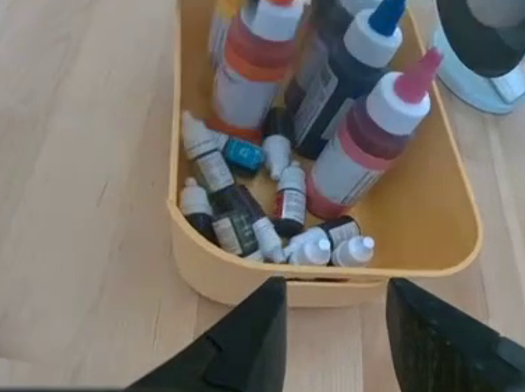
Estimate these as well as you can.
Q1. How far are you from the blue bottle near column 361, row 54? Measure from the fingertips. Measure in centimetres.
A1. 16.9

